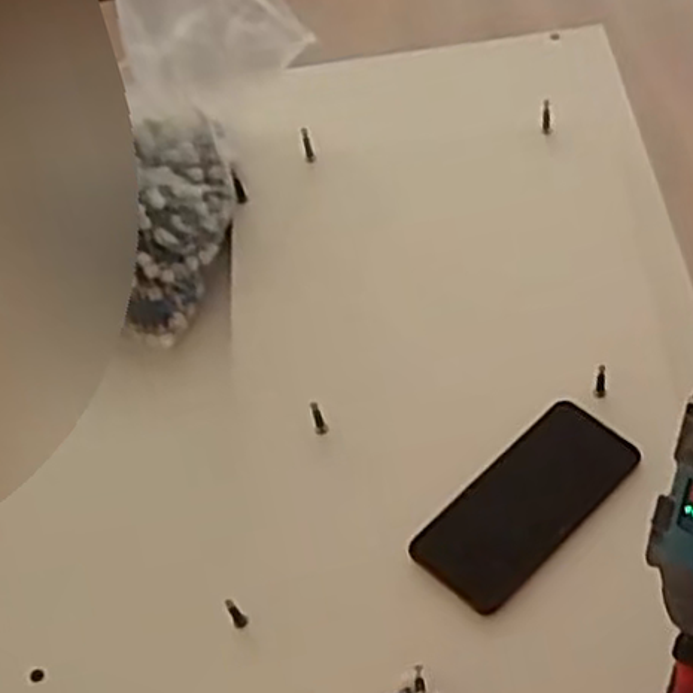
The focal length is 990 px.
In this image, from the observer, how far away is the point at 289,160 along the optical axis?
94.1cm

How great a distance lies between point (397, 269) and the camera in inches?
36.29

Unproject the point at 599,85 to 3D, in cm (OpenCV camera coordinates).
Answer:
(24.0, -24.2, 94.9)

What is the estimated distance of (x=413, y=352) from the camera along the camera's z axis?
900 mm

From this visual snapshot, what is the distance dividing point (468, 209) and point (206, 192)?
231mm

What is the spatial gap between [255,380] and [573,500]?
327 millimetres

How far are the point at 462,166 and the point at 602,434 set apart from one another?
344 mm

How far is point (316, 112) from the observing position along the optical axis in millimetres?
964

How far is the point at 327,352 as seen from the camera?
0.902 m

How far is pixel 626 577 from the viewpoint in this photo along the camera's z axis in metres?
0.633

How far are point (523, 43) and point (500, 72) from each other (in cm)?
5.6

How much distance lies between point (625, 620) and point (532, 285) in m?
0.382

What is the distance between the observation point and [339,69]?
1.017m

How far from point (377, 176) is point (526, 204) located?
13.7 cm

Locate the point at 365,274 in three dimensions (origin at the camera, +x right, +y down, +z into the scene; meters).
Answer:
(0.021, -0.062, 0.921)

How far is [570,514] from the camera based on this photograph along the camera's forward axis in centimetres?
66.3

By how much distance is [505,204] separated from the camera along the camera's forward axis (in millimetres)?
929

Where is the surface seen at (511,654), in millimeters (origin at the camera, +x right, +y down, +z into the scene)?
(105, 197, 610)
